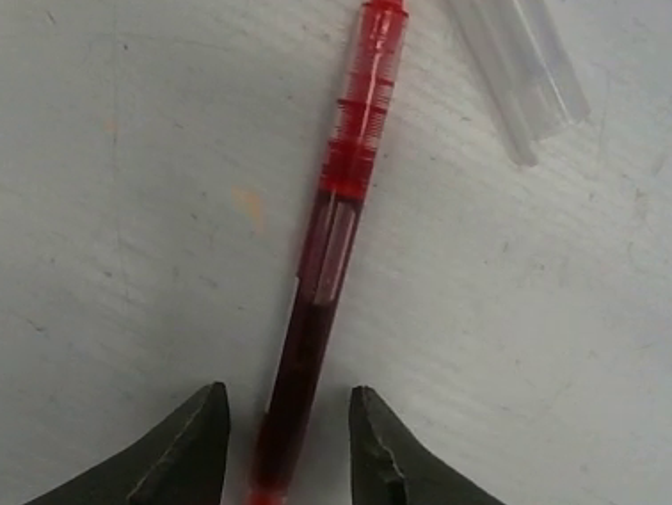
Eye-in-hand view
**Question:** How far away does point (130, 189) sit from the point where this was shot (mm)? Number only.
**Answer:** 137

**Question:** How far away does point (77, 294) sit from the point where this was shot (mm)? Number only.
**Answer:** 139

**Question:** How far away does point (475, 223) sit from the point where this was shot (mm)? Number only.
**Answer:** 144

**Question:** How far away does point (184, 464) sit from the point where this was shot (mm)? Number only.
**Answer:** 99

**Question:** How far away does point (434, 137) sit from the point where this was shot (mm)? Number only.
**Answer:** 140

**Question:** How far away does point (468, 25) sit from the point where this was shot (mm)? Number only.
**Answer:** 136

